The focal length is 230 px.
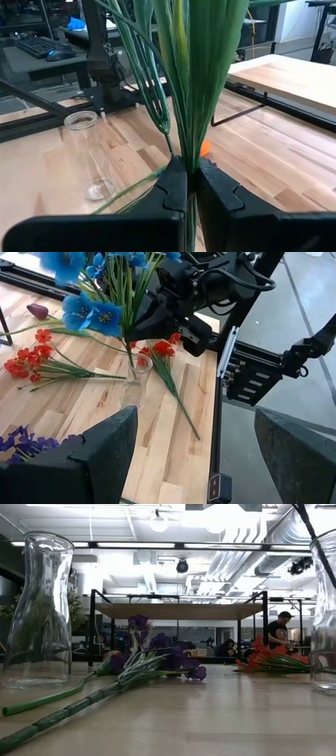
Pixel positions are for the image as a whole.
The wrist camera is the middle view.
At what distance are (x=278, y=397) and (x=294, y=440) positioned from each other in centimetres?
206.4

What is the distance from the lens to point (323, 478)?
0.064m

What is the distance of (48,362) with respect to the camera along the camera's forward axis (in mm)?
517

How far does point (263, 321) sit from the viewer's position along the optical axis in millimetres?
2660

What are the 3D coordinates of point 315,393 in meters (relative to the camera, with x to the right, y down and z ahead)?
(1.407, 0.150, 2.079)

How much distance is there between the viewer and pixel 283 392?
6.498 feet

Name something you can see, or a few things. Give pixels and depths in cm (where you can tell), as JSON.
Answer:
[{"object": "clear glass vase", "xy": [134, 385]}, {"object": "blue flower", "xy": [90, 311], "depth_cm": 25.7}]

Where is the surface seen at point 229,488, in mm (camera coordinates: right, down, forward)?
(113, 201, 405)

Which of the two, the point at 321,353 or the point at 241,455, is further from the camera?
the point at 241,455

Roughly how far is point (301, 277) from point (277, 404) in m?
3.290

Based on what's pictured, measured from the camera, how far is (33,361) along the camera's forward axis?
0.487m

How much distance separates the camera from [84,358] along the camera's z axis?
581mm

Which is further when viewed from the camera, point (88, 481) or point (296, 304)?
point (296, 304)

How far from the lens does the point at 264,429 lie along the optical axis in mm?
100

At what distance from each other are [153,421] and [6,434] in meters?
0.279

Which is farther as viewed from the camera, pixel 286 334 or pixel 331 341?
pixel 286 334

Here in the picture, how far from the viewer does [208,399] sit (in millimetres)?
595

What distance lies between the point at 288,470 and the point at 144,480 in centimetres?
39.5
